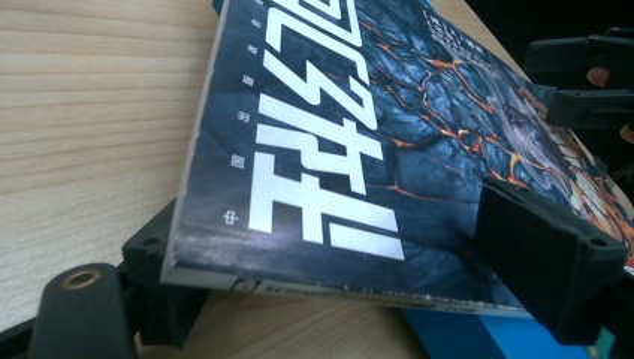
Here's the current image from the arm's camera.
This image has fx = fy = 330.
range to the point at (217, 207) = 5.8 cm
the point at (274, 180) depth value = 6.7 cm
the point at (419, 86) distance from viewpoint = 13.6 cm
